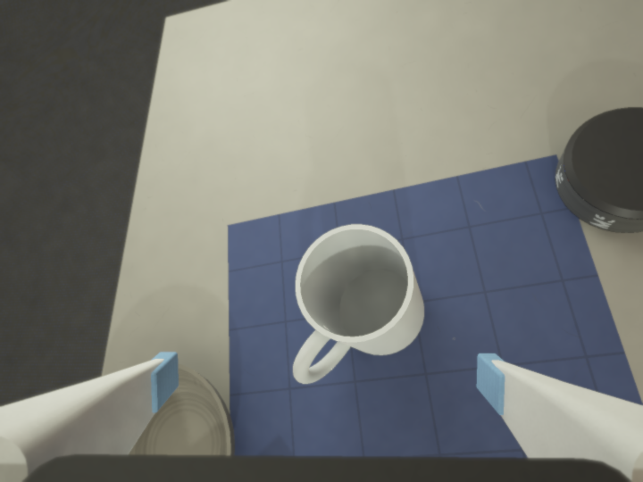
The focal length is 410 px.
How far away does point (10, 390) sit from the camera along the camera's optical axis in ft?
4.862

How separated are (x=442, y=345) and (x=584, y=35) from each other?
0.955 ft

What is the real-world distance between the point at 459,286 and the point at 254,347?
17.3cm

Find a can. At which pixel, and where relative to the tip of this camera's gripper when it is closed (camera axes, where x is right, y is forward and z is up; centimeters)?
(605, 171), offset (19.0, 12.9, 9.4)

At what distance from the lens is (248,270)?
0.373 m

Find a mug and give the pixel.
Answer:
(355, 297)

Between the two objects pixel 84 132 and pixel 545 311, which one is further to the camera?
pixel 84 132

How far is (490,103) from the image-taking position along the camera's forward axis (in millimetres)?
358

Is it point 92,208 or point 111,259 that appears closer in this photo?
point 111,259

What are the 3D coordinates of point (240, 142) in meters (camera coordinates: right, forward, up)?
(-0.083, 0.423, 0.101)

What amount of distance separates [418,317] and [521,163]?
0.158 metres

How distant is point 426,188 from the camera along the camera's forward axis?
13.75 inches

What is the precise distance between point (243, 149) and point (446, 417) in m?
0.302

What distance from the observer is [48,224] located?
169.6 cm

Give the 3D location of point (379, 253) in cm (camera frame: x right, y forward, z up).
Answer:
(4.0, 28.9, -0.9)

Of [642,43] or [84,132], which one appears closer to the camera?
[642,43]

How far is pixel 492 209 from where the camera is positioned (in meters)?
0.328

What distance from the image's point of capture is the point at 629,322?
0.911 feet

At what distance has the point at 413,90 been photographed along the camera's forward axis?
38.4 cm
